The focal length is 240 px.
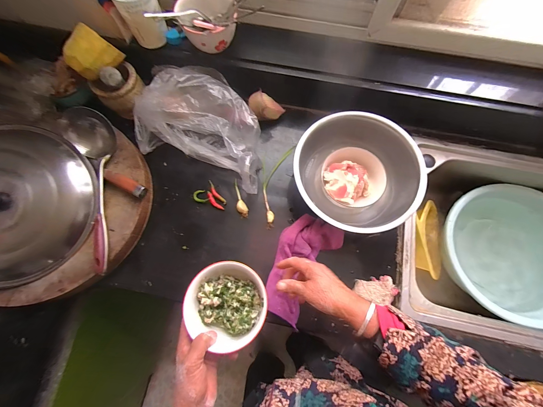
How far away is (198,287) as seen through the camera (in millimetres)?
390

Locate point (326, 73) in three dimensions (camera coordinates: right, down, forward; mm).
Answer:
(142, -337, 609)

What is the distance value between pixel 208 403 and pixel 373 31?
0.77m

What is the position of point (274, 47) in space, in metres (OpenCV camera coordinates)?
(0.007, -0.374, 0.566)

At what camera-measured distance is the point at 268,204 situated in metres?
0.56

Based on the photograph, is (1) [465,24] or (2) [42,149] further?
(2) [42,149]

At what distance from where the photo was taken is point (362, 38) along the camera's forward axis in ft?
1.81

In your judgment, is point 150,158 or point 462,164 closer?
point 150,158

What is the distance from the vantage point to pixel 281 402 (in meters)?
0.29

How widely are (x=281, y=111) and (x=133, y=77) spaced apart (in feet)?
1.18

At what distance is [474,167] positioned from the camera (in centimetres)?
66.5

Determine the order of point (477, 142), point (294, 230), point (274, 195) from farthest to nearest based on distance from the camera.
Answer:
point (477, 142), point (274, 195), point (294, 230)

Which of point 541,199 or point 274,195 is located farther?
point 541,199

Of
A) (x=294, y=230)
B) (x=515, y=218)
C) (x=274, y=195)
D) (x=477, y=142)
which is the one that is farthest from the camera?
(x=515, y=218)

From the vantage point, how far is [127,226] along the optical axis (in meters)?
0.50

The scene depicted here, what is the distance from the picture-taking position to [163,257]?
53.5 centimetres

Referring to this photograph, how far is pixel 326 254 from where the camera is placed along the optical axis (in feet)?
1.81

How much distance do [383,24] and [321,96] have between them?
197 millimetres

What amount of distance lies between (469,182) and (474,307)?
350mm

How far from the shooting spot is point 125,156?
55.6 centimetres

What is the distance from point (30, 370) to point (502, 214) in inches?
55.49

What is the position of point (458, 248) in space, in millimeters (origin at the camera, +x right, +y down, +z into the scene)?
(550, 132, 692)

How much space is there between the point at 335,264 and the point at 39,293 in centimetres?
60.3
